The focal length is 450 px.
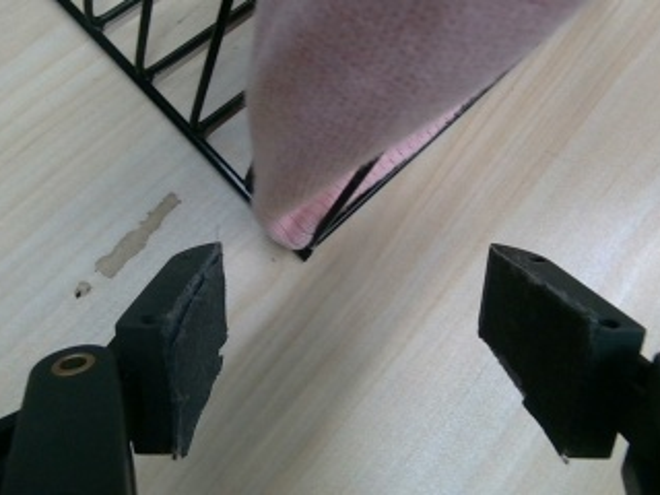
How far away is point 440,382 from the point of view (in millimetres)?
163

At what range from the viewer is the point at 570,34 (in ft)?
0.682

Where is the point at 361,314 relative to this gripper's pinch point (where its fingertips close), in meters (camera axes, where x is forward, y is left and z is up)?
(0.052, -0.006, -0.017)

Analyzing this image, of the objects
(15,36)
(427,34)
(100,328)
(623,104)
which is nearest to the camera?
(427,34)

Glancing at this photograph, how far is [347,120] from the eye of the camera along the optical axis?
0.267ft

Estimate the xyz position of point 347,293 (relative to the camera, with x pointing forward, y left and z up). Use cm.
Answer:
(16.7, -0.6, -1.7)

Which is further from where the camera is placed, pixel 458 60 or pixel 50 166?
pixel 50 166

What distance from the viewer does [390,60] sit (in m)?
0.070

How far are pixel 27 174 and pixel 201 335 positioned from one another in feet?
0.423

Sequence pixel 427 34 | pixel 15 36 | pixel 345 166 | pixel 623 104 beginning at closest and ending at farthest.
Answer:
pixel 427 34, pixel 345 166, pixel 15 36, pixel 623 104

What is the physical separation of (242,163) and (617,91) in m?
0.169

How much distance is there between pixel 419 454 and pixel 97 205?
5.80 inches

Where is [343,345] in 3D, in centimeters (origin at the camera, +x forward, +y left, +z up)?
(16.2, -0.5, -3.5)

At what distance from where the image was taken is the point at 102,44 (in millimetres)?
179

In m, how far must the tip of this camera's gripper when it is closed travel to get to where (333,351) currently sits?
0.056

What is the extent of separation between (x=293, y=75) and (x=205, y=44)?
5.03 inches

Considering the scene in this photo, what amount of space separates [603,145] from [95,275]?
212mm

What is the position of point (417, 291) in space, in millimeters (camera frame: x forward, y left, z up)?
(170, -33, -17)

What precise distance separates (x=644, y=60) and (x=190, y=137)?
0.676 ft

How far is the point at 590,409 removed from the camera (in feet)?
0.239

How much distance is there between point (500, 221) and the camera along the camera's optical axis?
0.181 metres

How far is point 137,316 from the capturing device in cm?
7.1

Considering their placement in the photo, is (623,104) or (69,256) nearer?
(69,256)

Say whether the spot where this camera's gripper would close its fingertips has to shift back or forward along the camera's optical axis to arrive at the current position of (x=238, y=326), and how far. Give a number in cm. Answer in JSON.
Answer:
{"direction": "forward", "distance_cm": 4.6}

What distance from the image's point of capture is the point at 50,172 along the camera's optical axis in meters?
0.166

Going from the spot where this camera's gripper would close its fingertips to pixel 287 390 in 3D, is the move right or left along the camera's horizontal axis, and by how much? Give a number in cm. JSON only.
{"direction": "left", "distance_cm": 2.1}

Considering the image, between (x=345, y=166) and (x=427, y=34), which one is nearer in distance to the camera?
(x=427, y=34)
